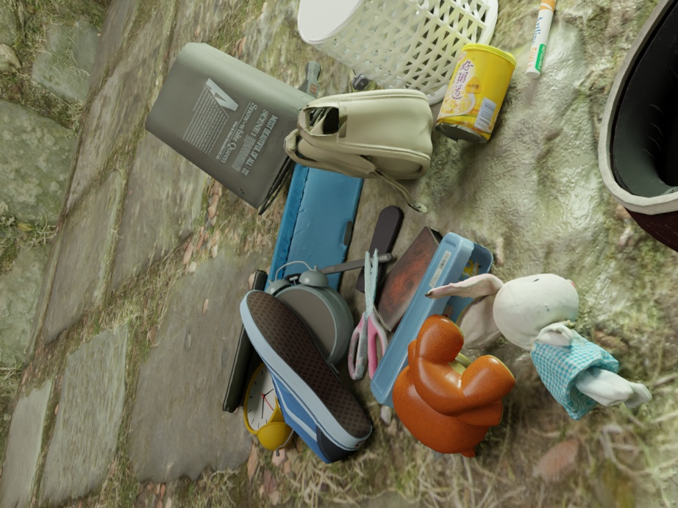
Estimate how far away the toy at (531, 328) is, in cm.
60.7
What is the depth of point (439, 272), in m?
0.730
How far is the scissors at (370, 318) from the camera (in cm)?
86.6
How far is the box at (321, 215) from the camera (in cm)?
101.0
